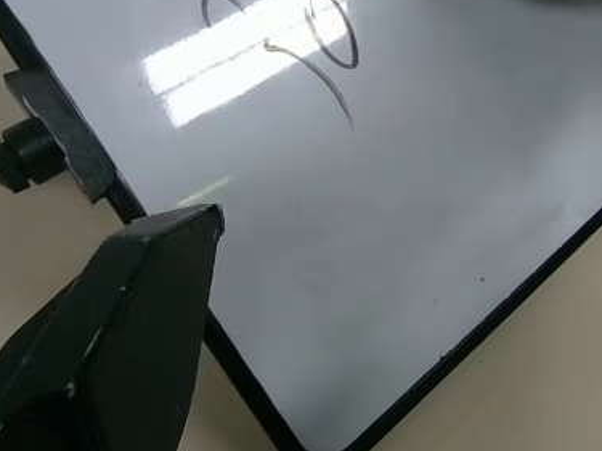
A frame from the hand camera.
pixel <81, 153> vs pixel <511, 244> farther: pixel <511, 244>
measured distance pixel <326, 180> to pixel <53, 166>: 7 centimetres
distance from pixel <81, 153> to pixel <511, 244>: 13 centimetres
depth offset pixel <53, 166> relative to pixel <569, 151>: -6 centimetres
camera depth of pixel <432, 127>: 19 centimetres
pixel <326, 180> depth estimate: 18 centimetres
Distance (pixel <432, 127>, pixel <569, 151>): 5 centimetres
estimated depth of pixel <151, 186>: 16 centimetres
